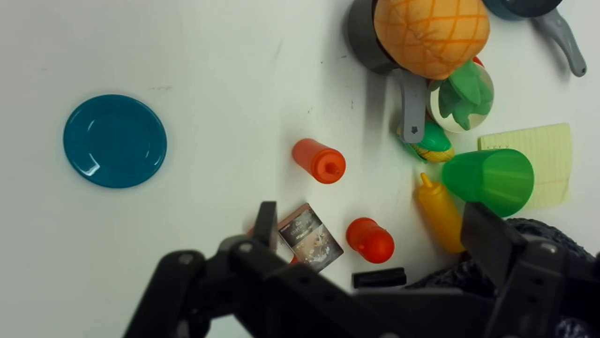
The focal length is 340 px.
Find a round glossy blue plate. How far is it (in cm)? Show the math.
Position in the image: (114, 141)
Edges: (115, 94), (115, 188)
Apparent size = 188 - 94 = 94 px
Real size ~ 9.8 cm
Distance = focal length * real size / apparent size = 340 * 9.8 / 94 = 35.4 cm
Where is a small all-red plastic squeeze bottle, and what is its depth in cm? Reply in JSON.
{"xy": [318, 161], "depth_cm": 31.7}
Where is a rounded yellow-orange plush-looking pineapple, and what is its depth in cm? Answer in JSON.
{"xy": [431, 35], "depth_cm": 28.1}
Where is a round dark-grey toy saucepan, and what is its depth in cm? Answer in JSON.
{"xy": [364, 44], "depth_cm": 37.7}
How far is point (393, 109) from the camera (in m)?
0.430
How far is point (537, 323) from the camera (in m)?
0.075
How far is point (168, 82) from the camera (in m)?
0.370
